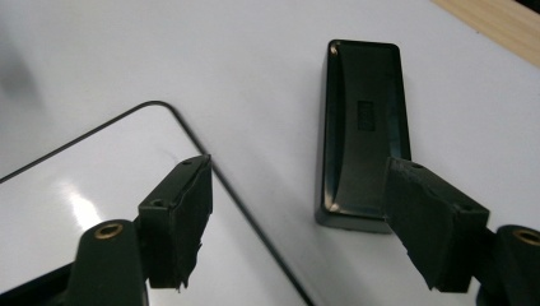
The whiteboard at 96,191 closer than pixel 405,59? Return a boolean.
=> true
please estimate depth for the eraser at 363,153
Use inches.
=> That's 6.1 inches.
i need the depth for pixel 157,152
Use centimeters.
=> 18.4 centimeters, roughly.
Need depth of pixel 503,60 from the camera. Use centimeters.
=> 21.6 centimeters from the camera.
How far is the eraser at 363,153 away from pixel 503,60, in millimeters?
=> roughly 162 millimeters
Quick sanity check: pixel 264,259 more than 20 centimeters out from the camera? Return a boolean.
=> false
